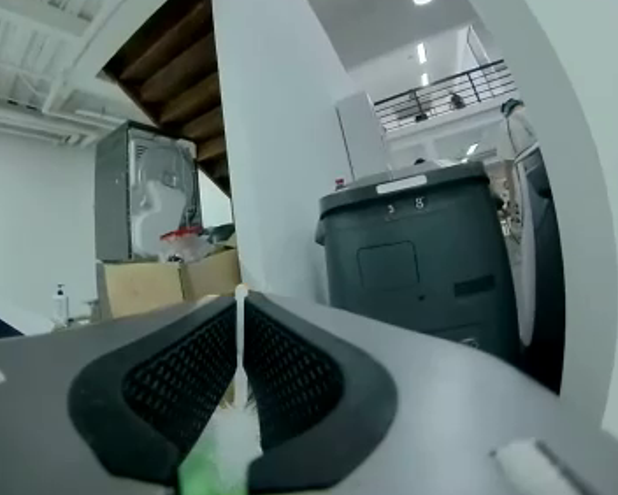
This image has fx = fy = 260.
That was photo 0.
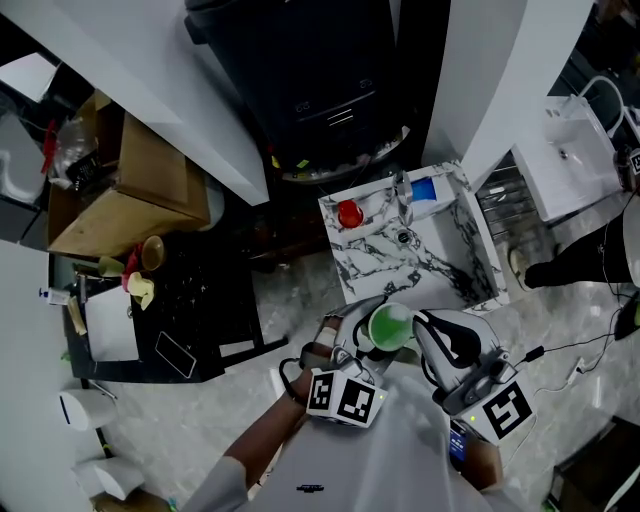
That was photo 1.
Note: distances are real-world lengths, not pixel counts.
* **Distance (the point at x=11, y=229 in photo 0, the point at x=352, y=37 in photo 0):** 5.8m
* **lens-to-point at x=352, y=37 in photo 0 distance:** 3.9m
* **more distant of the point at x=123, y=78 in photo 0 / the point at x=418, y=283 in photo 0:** the point at x=123, y=78 in photo 0
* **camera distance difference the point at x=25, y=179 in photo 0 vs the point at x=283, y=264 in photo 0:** 0.8m
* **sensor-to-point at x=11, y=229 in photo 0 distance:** 1.7m
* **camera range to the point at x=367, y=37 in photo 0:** 3.9m
